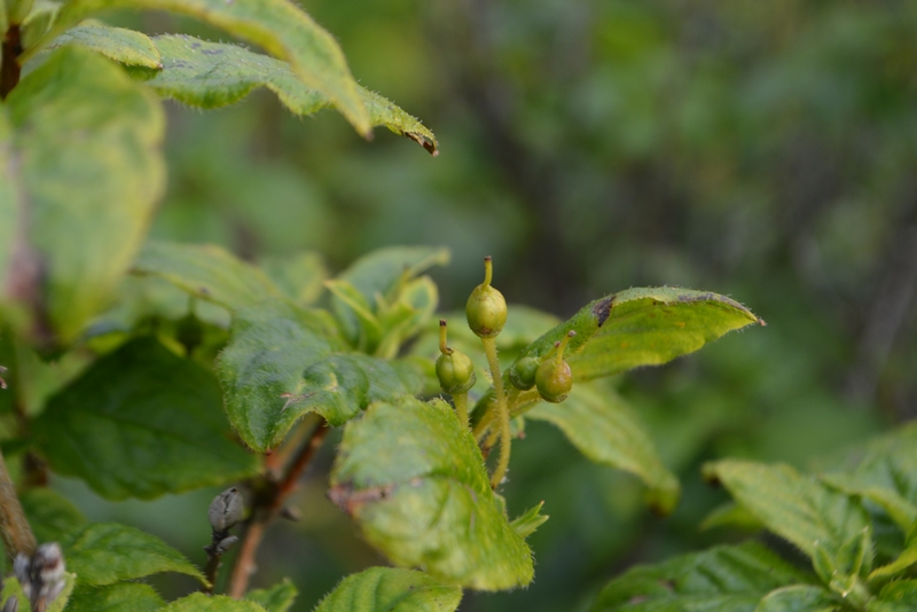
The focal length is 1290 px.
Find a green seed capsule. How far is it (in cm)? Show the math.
Location: (486, 306)
Opposite edges: (486, 257), (486, 337)
Span in pixels = 337 - 257 = 80 px
Physical span: about 1.2 cm
Depth = focal length * physical span / span in pixels = 1290 * 1.2 / 80 = 19.4 cm
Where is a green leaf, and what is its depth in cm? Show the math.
Location: (251, 72)
Opposite edges: (136, 75), (435, 136)
Span in pixels = sqrt((435 - 136)^2 + (136 - 75)^2) = 305 px
Physical span: about 4.7 cm
Depth = focal length * physical span / span in pixels = 1290 * 4.7 / 305 = 19.9 cm
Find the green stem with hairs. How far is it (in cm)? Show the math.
Location: (499, 412)
Opposite edges: (493, 338), (501, 481)
Span in pixels = sqrt((501 - 493)^2 + (481 - 338)^2) = 143 px
Physical span: about 2.2 cm
Depth = focal length * physical span / span in pixels = 1290 * 2.2 / 143 = 19.8 cm
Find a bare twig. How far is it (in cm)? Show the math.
Location: (271, 510)
Opposite edges: (227, 593), (319, 423)
Span in pixels = sqrt((319 - 227)^2 + (593 - 423)^2) = 193 px
Physical span: about 3.6 cm
Depth = focal length * physical span / span in pixels = 1290 * 3.6 / 193 = 24.1 cm
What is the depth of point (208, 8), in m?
0.16
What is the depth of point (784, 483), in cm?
24.1
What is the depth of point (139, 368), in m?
0.25
